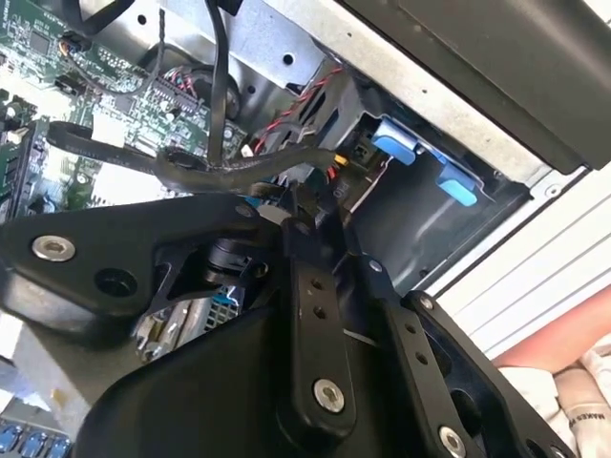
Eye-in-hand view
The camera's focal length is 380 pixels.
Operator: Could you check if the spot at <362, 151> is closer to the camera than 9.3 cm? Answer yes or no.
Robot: no
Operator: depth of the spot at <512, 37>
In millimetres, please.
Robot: 103 mm
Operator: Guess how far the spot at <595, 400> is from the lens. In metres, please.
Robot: 0.551 m
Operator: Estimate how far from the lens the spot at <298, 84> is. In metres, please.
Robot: 0.180 m
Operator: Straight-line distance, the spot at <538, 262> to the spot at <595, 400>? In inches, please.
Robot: 13.6 in
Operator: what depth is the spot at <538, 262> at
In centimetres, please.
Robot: 37.1 cm
